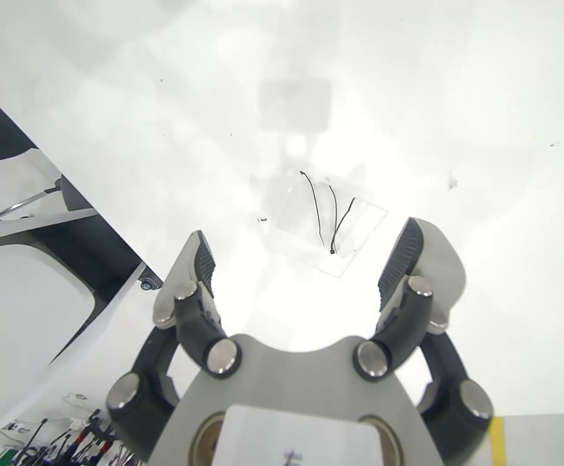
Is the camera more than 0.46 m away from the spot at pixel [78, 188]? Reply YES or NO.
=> NO
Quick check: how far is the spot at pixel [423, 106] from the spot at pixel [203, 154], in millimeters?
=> 221 mm
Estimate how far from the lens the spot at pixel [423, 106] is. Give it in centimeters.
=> 17 cm
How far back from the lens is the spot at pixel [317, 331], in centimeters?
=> 32 cm
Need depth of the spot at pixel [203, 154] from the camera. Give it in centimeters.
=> 21 cm
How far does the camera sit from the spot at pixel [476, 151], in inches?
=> 7 in
